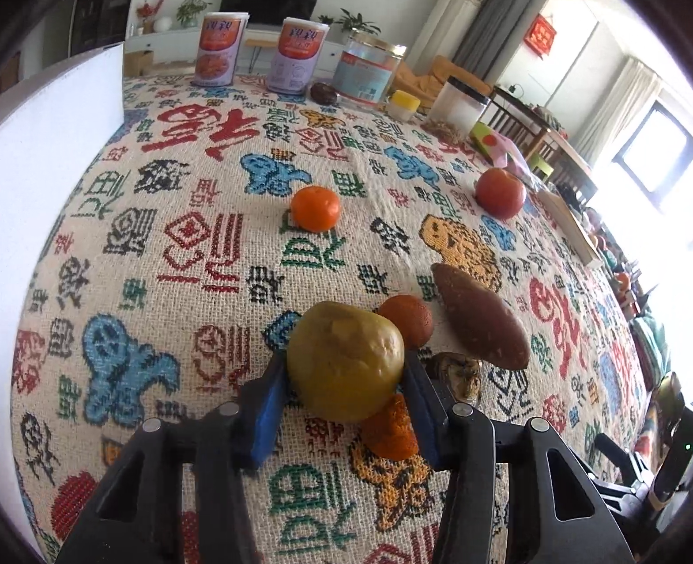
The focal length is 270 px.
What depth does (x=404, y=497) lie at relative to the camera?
0.10 m

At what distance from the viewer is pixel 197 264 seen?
13.9 cm

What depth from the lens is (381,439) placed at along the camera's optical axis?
0.339 feet

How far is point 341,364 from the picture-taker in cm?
9.6

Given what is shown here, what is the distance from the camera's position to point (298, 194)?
169 millimetres

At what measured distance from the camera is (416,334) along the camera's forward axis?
0.14 m

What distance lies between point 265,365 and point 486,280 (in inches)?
7.76

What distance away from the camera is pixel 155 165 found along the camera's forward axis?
168 millimetres

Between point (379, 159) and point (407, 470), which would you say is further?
point (379, 159)

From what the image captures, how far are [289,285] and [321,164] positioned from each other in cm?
13.7

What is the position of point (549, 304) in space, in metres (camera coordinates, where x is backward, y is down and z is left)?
(-0.250, 0.025, -0.235)

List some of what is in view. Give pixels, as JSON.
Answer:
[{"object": "red paper wall ornament", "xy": [542, 36]}]

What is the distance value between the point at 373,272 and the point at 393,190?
10.9 cm

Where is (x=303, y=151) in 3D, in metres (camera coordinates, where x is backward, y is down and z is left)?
(-0.238, -0.125, 0.040)

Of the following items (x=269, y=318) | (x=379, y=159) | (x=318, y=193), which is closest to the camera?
(x=269, y=318)

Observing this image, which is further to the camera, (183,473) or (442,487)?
(442,487)

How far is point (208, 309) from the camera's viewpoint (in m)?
0.13

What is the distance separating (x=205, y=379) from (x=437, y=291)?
0.16 meters
